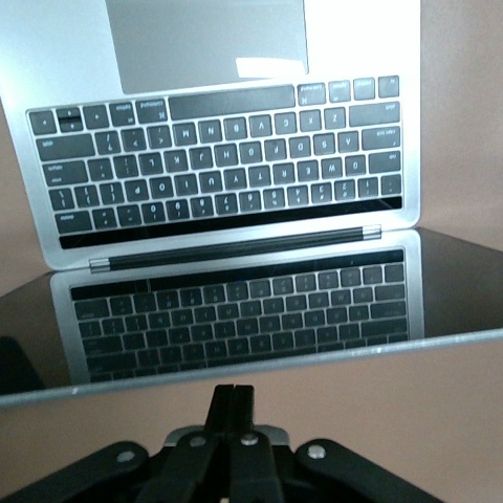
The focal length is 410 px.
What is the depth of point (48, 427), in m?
0.362
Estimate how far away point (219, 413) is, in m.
0.137
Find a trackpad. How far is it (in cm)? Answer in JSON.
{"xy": [174, 44], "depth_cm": 28.2}
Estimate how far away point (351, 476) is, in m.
0.099
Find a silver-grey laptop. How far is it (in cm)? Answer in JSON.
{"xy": [195, 136], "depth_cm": 30.0}
